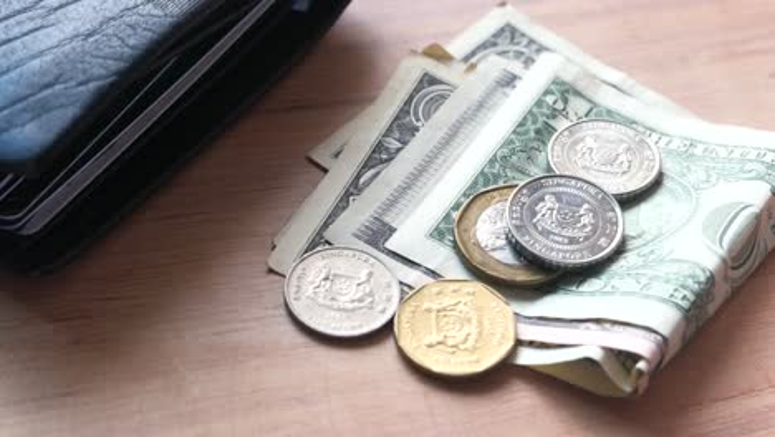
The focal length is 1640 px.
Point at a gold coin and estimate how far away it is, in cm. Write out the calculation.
Position in the image: (456, 328)
Edges: (394, 325), (515, 333)
Span in the image = √((515 − 394)² + (333 − 325)²) = 121 px
Real span ≈ 2.2 cm
Depth = focal length × real span / span in the image = 1640 × 2.2 / 121 = 29.8 cm
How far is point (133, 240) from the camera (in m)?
0.311
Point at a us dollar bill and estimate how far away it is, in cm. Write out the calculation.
Position in the image: (413, 168)
Edges: (333, 240), (562, 38)
Span in the image = √((562 − 333)² + (240 − 38)²) = 305 px
Real span ≈ 6.1 cm
Depth = focal length × real span / span in the image = 1640 × 6.1 / 305 = 32.8 cm
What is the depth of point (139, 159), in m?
0.316
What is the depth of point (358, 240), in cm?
31.3
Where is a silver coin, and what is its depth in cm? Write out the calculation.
Position in the image: (563, 222)
Edges: (507, 211), (623, 234)
Span in the image = √((623 − 507)² + (234 − 211)²) = 118 px
Real span ≈ 2.2 cm
Depth = focal length × real span / span in the image = 1640 × 2.2 / 118 = 30.6 cm
